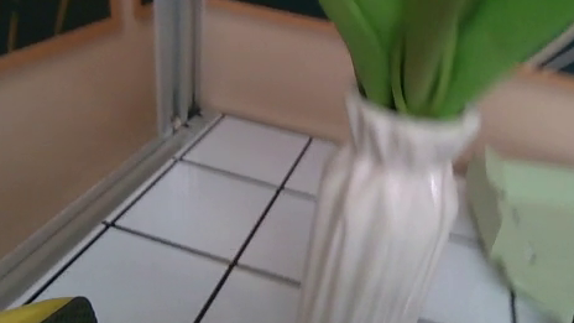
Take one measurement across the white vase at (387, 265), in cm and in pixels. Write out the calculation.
Physical size ≈ 5.2 cm
Opposite edges: (311, 246), (431, 277)
Apparent size = √((431 - 311)² + (277 - 246)²) = 124 px
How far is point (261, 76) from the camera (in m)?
0.543
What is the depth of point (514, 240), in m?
0.416
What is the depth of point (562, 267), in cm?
39.5
